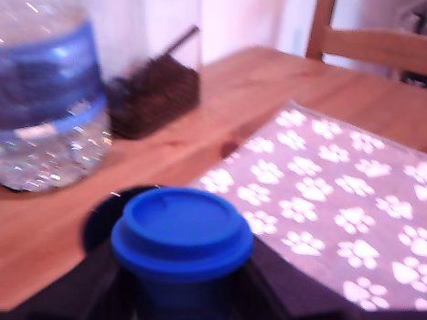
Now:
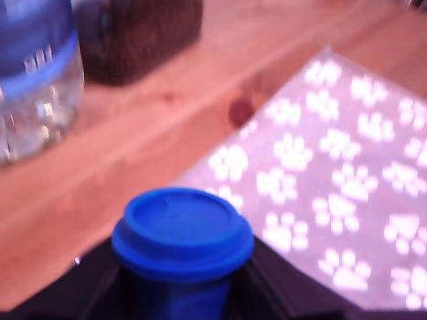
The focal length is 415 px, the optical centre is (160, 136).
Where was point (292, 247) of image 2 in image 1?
[264, 232]
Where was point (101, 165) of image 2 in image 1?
[122, 188]
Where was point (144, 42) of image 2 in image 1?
[153, 105]
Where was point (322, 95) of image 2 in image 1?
[289, 133]
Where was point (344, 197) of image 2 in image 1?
[305, 199]
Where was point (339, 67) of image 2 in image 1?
[302, 114]
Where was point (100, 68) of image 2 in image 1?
[122, 126]
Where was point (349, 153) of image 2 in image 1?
[311, 170]
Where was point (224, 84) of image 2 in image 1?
[217, 133]
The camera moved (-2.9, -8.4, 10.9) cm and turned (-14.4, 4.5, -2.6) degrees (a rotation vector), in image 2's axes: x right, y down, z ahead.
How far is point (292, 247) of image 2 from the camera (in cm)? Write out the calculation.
In image 1: (264, 232)
Lens distortion: small
Without the rotation = (264, 232) rotated by (14.4, -4.5, 2.6) degrees = (226, 129)
Parallax in y = 129 - 247 = -118 px
Pixels from centre = 129 - 136 = -7 px
Depth = (focal length * move down - pixels from centre * move ahead) / parallax = (415 * (-8.4) - (-7) * 10.9) / (-118) = (-3486 - (-76.3)) / (-118) = -3409.7 / (-118) = 28.9 cm
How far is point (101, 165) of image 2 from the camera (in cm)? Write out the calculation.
In image 1: (122, 188)
Lens distortion: small
Without the rotation = (122, 188) rotated by (14.4, -4.5, 2.6) degrees = (89, 81)
Parallax in y = 81 - 165 = -84 px
Pixels from centre = 81 - 136 = -55 px
Depth = (focal length * move down - pixels from centre * move ahead) / parallax = (415 * (-8.4) - (-55) * 10.9) / (-84) = (-3486 - (-599.5)) / (-84) = -2886.5 / (-84) = 34.4 cm
